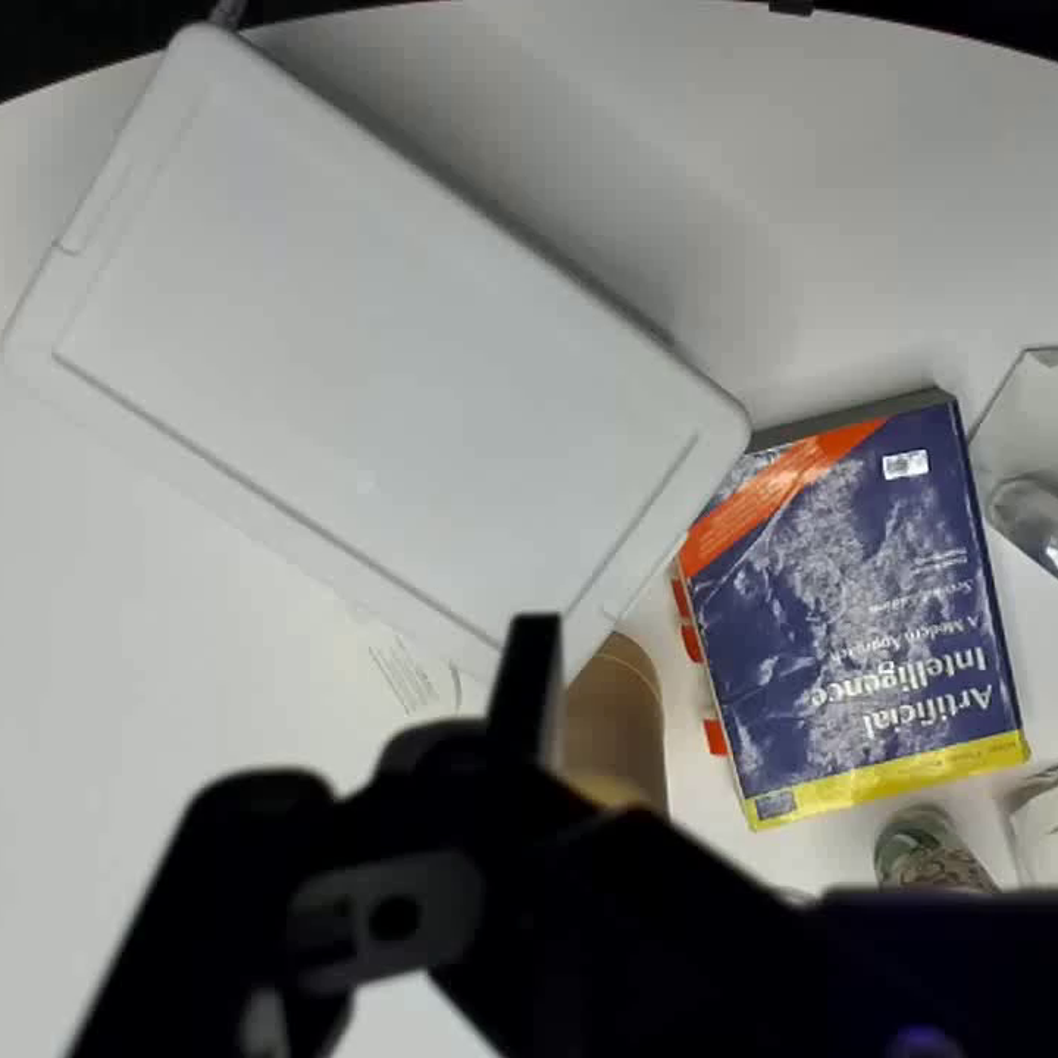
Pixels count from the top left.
Splitting the image with a vertical line between the blue book and the white lid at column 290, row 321, is the blue book in the left or right part?

right

If a hook dragged the white lid horizontally until it lined up with the picture's centre, would it move left or right?

right

If the image is covered over from the bottom upward, is the blue book hidden before the white lid?

yes

